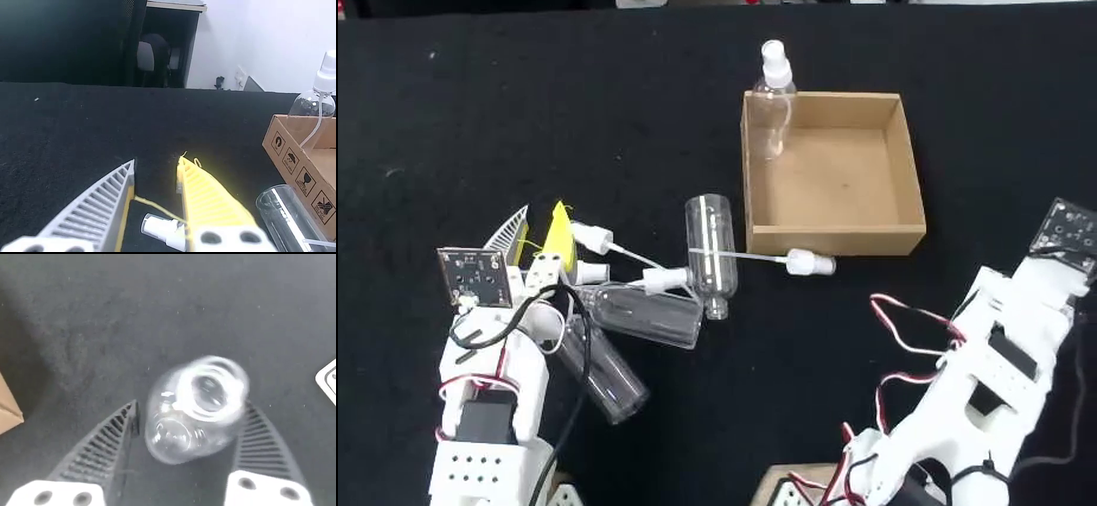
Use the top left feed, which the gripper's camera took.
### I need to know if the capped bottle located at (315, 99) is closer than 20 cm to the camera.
No.

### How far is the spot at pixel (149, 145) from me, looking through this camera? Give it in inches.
About 15.5 in from the camera.

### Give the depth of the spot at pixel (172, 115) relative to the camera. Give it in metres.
The camera is 0.468 m from the spot at pixel (172, 115).

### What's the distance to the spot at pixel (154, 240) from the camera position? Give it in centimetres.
Approximately 26.3 cm.

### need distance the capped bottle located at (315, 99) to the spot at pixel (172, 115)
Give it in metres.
I'd say 0.239 m.

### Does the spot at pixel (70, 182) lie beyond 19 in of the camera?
No.

